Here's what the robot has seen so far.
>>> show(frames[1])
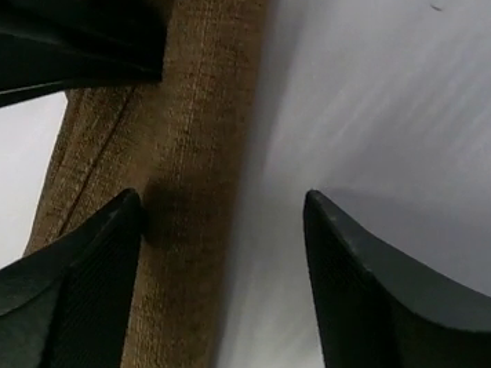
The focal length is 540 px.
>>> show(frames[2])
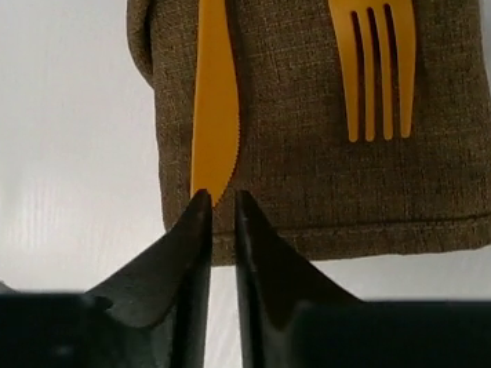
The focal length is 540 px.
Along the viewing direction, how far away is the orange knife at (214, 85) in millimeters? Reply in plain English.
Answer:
The camera's distance to the orange knife at (214, 85) comes out to 158 mm.
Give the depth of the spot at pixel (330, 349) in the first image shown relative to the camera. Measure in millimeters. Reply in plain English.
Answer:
The camera's distance to the spot at pixel (330, 349) in the first image shown comes out to 112 mm.
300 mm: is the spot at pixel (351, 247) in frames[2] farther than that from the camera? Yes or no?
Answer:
no
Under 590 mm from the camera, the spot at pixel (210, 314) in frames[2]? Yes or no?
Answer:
yes
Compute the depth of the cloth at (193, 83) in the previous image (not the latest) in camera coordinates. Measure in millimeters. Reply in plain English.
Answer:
From the lens, the cloth at (193, 83) in the previous image (not the latest) is about 144 mm away.
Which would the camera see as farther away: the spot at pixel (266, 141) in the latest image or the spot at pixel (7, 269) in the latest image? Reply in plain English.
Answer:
Comparing the spot at pixel (7, 269) in the latest image and the spot at pixel (266, 141) in the latest image, the more distant object is the spot at pixel (7, 269) in the latest image.
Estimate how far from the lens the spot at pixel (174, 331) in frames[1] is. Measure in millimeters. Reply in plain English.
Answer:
The estimated depth of the spot at pixel (174, 331) in frames[1] from the camera is 154 mm.
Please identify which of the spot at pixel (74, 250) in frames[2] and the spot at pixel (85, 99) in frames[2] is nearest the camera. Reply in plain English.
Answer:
When the spot at pixel (74, 250) in frames[2] and the spot at pixel (85, 99) in frames[2] are compared by distance to the camera, the closer is the spot at pixel (85, 99) in frames[2].
